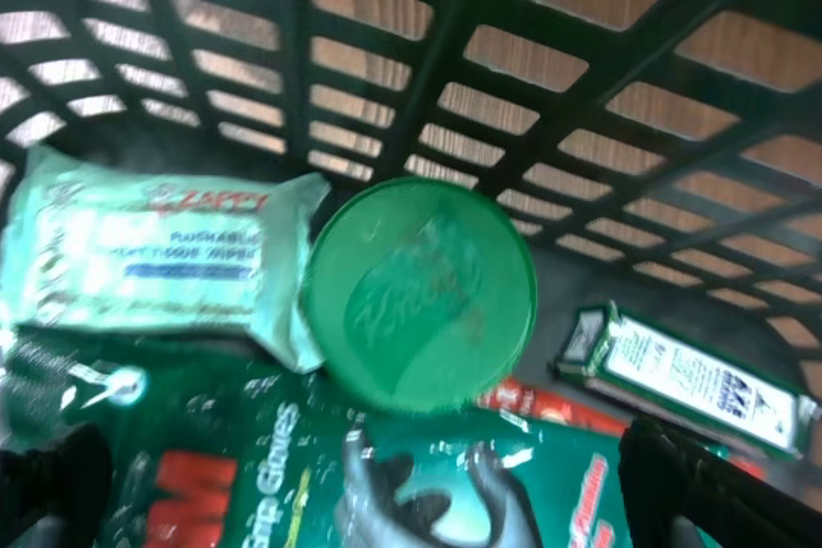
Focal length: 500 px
- If the image were wrongly displayed as its mirror image, which way would one look from the round green lid to find the packet at 143,253, left or right?
- right
- Would shifting the packet at 143,253 a little to the left in the picture bring it closer to the round green lid there?
- no
